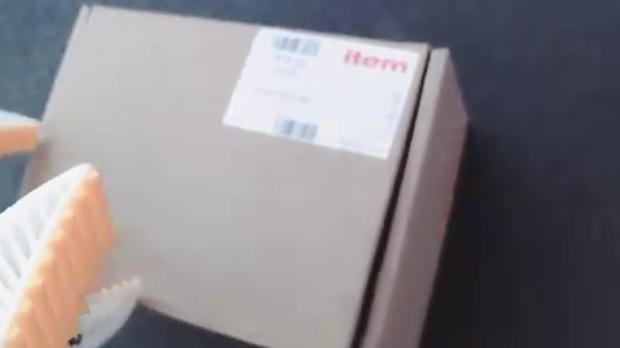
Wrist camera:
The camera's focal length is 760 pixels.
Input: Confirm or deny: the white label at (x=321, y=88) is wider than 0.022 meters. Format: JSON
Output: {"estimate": true}
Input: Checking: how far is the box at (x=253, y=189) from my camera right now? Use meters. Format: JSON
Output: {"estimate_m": 0.283}
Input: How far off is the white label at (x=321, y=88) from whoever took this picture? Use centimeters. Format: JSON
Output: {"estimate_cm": 29.3}
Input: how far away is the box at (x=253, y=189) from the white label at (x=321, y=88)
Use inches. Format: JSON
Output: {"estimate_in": 1.9}
